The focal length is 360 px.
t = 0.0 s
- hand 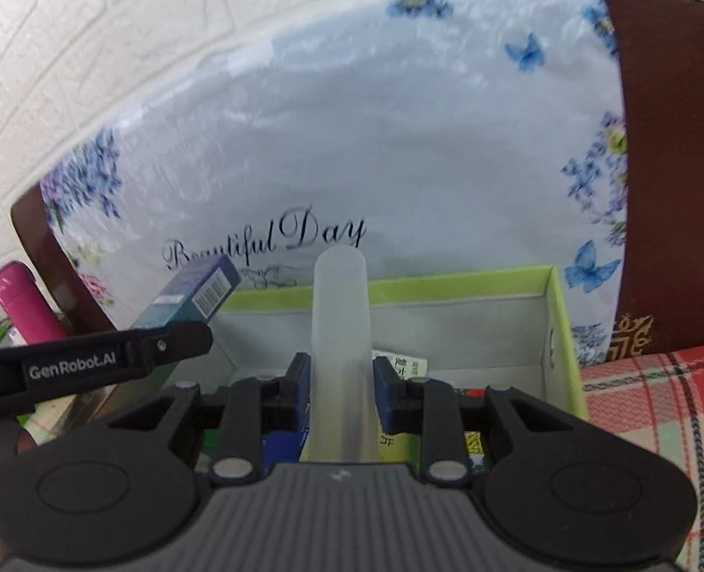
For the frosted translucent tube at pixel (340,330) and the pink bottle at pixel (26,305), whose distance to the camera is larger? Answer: the pink bottle
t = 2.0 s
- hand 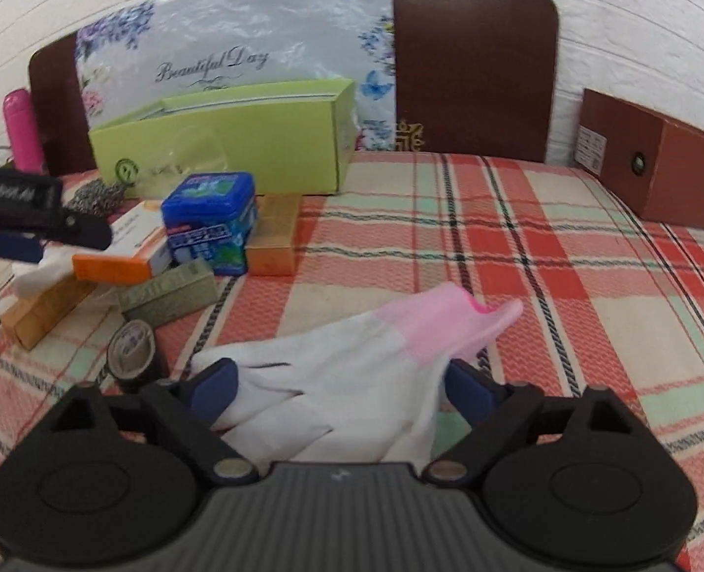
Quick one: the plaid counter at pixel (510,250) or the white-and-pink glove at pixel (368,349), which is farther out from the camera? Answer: the plaid counter
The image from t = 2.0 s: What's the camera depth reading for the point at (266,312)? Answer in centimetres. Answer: 21.2 cm
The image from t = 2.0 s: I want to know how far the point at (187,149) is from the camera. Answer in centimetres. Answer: 30.6 cm
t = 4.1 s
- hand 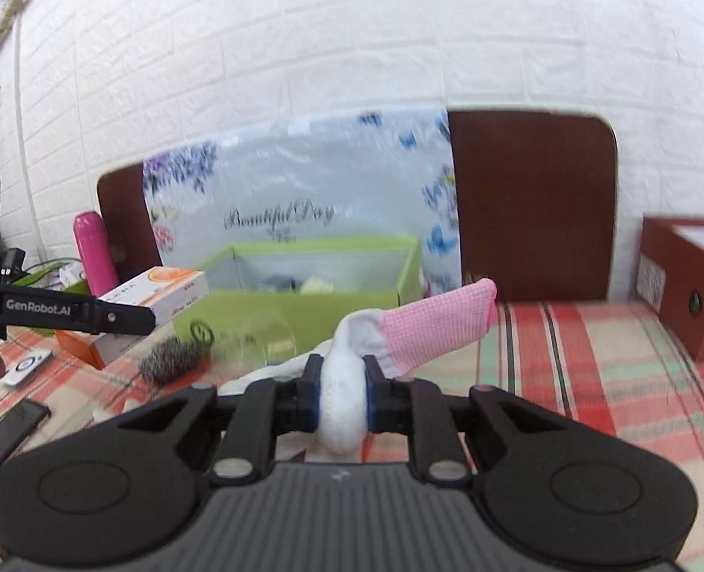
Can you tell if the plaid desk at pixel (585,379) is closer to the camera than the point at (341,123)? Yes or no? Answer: yes
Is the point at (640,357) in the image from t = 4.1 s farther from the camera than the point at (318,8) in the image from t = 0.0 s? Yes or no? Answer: yes
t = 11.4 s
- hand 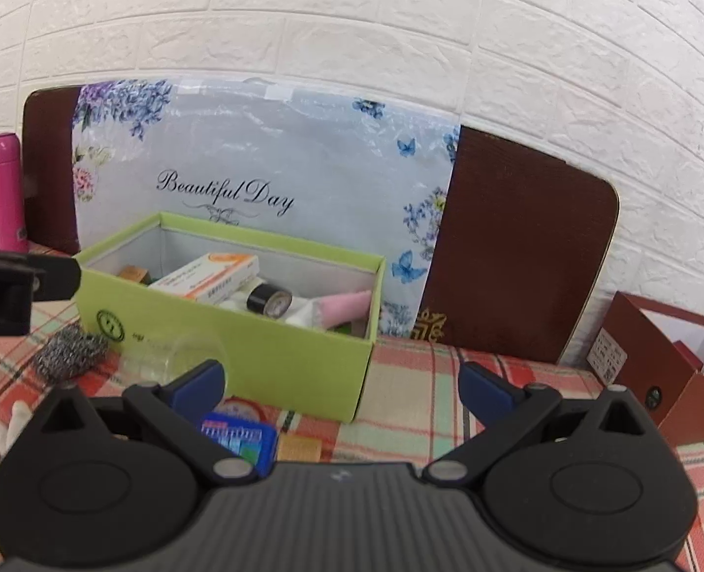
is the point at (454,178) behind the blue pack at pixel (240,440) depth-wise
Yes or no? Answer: yes
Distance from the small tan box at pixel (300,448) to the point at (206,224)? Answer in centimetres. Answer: 27.4 cm
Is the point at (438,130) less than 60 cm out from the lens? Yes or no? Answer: yes
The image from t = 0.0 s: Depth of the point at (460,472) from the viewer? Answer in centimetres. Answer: 5.8 cm
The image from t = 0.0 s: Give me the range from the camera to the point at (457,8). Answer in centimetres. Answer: 12.8 cm
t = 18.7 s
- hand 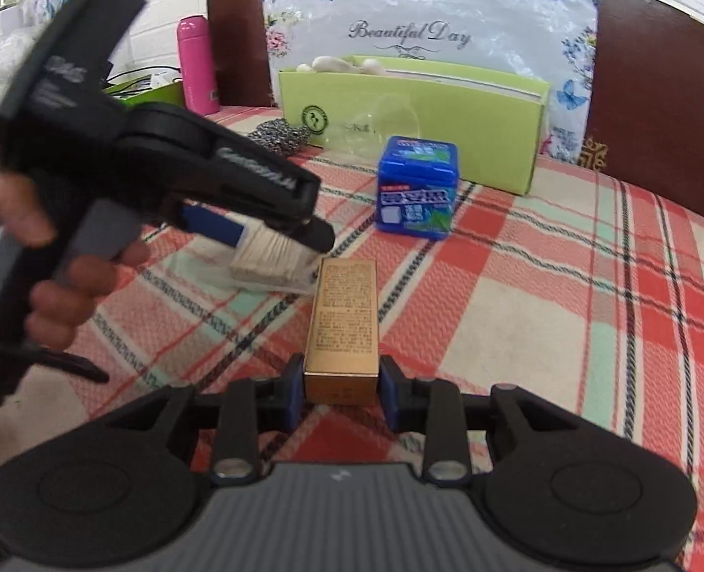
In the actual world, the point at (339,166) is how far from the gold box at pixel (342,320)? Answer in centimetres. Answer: 24.2 cm
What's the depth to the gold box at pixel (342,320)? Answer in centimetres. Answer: 14.4 cm
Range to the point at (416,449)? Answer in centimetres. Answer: 14.4 cm
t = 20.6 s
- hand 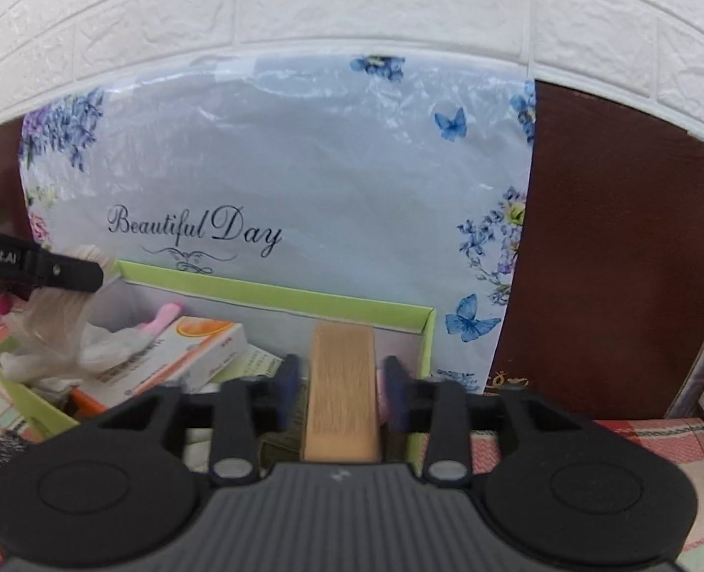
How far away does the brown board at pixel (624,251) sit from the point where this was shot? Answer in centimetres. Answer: 19.5 cm
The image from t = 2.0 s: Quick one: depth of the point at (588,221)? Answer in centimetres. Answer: 29.0 cm
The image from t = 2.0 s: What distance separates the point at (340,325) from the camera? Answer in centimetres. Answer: 19.3 cm
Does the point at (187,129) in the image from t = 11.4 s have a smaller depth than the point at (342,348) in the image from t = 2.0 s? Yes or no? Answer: no
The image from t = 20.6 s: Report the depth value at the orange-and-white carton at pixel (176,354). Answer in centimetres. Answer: 21.1 cm
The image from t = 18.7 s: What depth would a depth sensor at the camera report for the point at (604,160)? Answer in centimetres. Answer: 35.4 cm
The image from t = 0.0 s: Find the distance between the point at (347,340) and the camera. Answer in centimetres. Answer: 13.8 cm
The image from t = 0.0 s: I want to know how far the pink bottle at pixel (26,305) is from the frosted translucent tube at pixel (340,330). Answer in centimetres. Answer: 46.0 cm
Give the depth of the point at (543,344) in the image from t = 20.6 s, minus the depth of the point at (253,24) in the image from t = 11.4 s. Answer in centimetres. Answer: -7.9 cm
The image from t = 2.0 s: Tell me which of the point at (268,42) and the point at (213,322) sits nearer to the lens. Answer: the point at (213,322)
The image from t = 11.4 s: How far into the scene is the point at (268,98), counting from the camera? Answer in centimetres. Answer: 33.2 cm
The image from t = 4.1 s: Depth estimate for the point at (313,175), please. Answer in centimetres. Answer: 45.1 cm
